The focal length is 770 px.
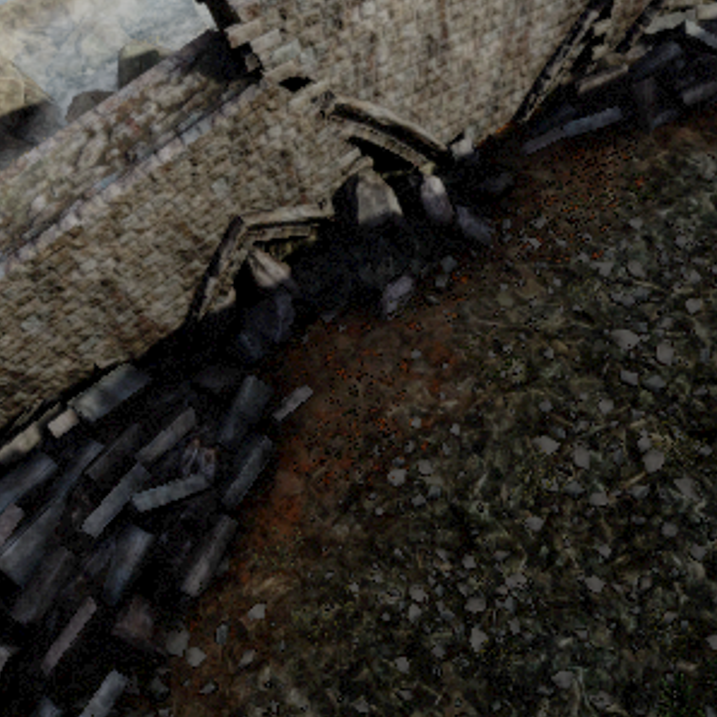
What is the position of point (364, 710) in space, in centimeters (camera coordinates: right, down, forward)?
(6, 262, 595)

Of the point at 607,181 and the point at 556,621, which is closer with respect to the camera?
the point at 556,621

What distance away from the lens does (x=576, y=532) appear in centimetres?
649

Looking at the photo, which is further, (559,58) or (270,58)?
(559,58)

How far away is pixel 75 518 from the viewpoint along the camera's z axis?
6.76 meters

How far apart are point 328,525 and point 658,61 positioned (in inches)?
252

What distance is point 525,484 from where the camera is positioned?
22.0 feet

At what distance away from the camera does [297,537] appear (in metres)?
6.60

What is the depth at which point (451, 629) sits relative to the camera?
620 cm

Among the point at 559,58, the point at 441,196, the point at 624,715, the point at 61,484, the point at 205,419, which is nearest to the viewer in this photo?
the point at 624,715

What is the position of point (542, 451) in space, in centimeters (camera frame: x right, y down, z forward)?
(165, 80, 685)

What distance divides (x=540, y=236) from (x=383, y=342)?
2.03 m

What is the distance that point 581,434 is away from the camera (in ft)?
22.7

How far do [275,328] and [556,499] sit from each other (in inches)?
127

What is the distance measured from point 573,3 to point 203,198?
467 cm

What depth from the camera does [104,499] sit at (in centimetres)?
668

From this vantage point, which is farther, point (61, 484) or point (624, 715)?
point (61, 484)

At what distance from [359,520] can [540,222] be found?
369cm

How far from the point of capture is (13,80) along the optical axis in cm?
1129

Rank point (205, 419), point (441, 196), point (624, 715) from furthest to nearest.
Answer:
point (441, 196)
point (205, 419)
point (624, 715)

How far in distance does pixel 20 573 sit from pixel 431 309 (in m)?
4.36

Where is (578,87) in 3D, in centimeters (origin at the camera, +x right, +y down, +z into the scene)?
(258, -317, 871)

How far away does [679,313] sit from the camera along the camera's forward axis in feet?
24.4
